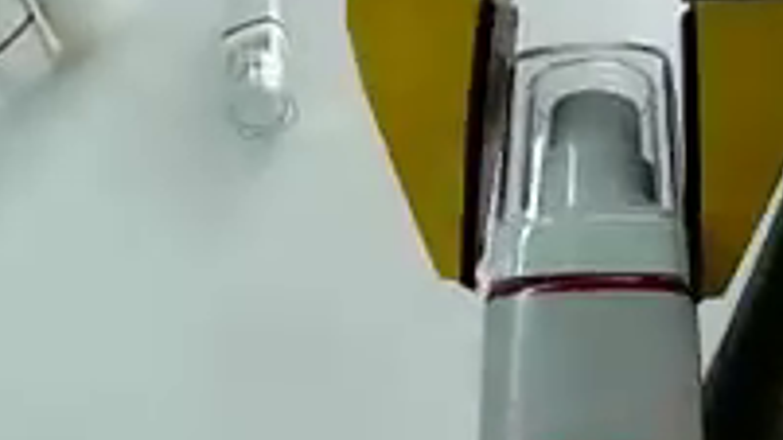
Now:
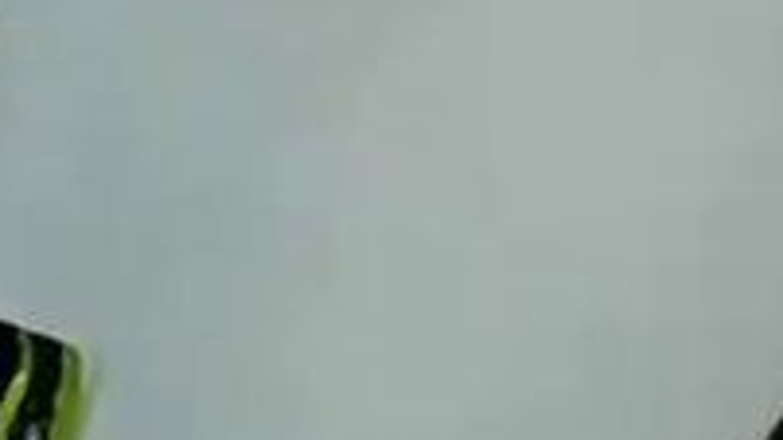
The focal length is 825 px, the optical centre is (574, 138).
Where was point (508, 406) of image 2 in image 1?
out of view
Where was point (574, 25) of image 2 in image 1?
[351, 380]
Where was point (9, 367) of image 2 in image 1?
out of view
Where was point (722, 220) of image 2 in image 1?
out of view
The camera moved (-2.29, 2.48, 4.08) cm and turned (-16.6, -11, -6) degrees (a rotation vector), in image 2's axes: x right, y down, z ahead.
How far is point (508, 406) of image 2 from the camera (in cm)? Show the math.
Same point in image 1: out of view, so can't triangulate
Depth by eye ≈ 15.8 cm
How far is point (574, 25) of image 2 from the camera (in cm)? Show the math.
Same point in image 1: (351, 380)
Lens distortion: too large to triangulate
Depth by eye ≈ 20.4 cm
